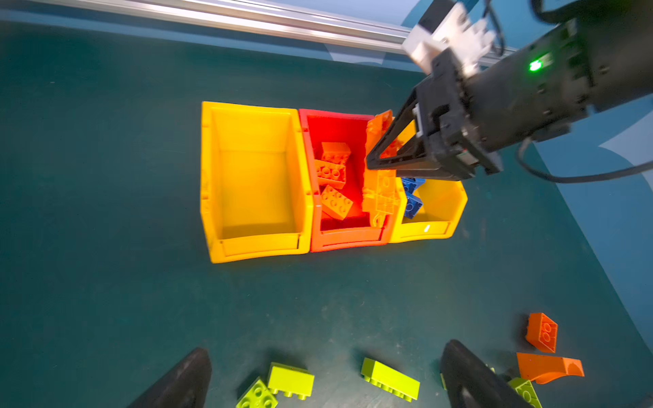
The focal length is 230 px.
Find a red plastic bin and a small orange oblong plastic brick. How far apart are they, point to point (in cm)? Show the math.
Red plastic bin: pixel (325, 126), depth ≈ 33.9 cm
Small orange oblong plastic brick: pixel (540, 369), depth ≈ 32.9 cm
Offset in the image plane ≈ 45.3 cm
Depth offset = 33.9 − 32.9 = 1.0 cm
Straight-line distance = √(offset in the image plane² + depth offset²) = √(45.3² + 1.0²) = 45.3 cm
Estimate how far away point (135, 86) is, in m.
0.351
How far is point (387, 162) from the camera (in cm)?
23.0
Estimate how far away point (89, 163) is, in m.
0.297
